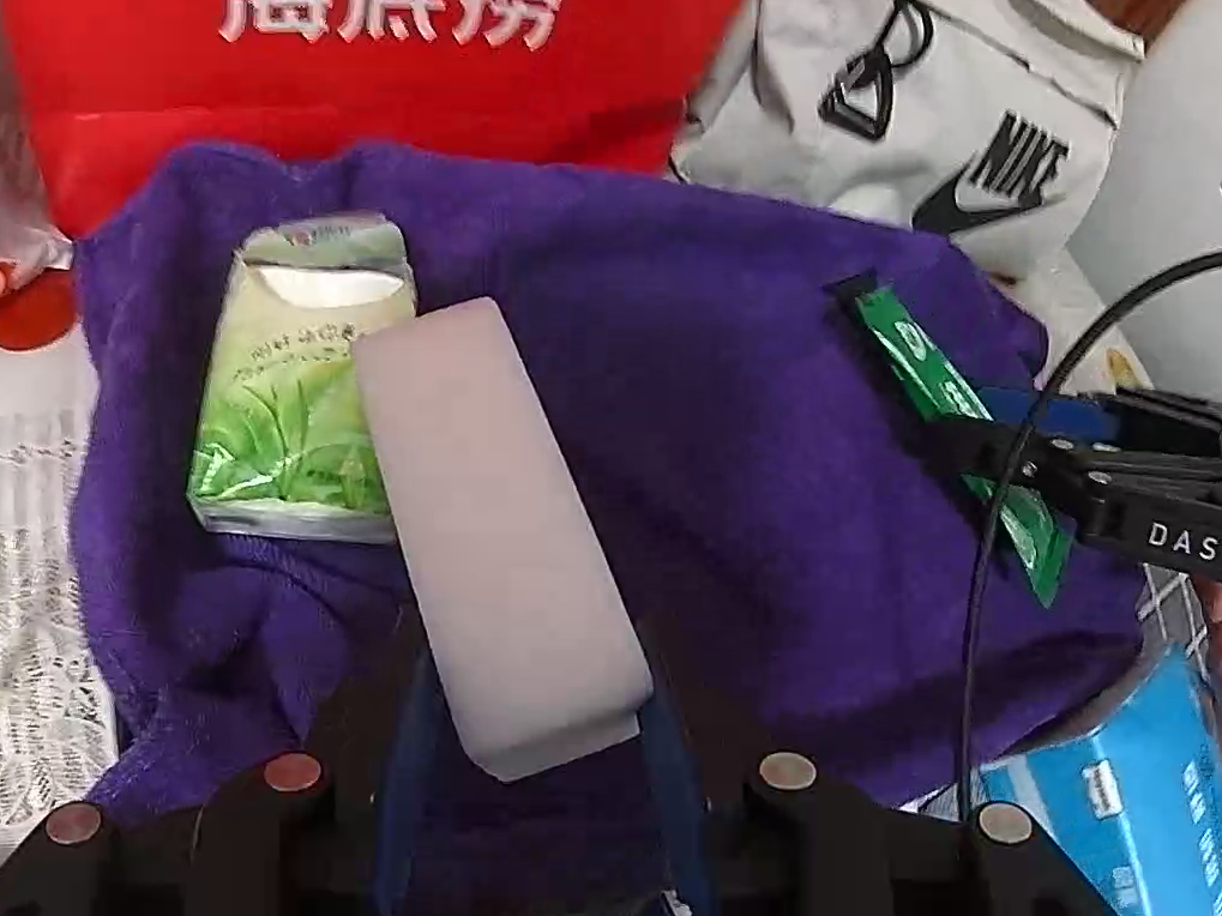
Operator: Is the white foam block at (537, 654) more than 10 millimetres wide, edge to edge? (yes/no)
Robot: Yes
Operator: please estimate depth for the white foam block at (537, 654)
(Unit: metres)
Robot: 0.101
